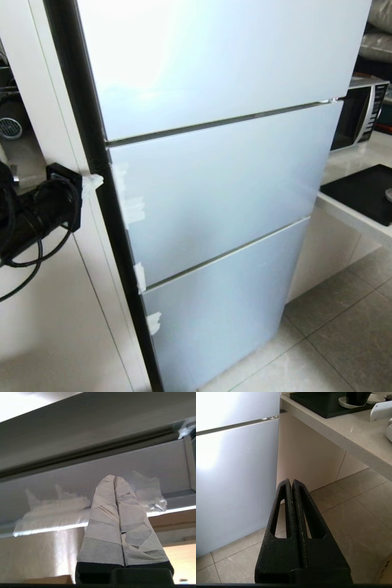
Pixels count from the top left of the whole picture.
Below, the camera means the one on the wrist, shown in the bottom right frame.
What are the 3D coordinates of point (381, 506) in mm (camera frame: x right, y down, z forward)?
(694, 128, 1499)

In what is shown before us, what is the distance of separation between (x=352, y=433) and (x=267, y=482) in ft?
1.682

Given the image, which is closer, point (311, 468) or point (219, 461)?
point (219, 461)

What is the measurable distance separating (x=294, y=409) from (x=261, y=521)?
728mm

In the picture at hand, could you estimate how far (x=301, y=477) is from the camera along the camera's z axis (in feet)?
4.049

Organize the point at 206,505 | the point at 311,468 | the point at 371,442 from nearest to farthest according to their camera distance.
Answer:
1. the point at 371,442
2. the point at 206,505
3. the point at 311,468

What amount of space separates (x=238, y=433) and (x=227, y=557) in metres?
0.787

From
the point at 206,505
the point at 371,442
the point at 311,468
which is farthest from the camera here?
the point at 311,468

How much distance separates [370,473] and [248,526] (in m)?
1.244

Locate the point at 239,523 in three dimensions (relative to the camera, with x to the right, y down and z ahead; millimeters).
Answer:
(-330, 202, 1043)

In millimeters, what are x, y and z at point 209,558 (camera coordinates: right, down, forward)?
(-529, 427, 1064)

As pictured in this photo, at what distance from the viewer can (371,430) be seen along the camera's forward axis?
1.947 feet

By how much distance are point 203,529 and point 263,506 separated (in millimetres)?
354

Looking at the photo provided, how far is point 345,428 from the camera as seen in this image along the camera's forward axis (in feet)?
1.950

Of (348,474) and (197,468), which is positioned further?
(348,474)

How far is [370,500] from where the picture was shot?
1.527 metres

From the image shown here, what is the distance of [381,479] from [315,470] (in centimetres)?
77.3

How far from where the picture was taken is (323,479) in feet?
4.609

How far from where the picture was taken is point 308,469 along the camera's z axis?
1219mm

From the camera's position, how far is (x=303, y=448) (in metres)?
1.063

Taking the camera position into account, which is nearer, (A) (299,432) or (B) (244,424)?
(B) (244,424)

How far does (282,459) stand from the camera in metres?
1.020

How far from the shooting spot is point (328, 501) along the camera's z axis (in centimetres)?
147.2
